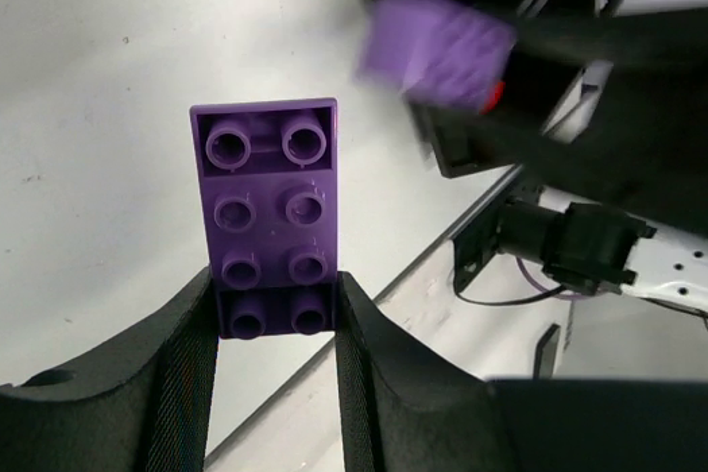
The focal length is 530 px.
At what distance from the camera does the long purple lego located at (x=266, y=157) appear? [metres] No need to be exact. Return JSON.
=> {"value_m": 0.12}
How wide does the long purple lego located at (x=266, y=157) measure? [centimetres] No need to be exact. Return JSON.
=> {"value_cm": 3}
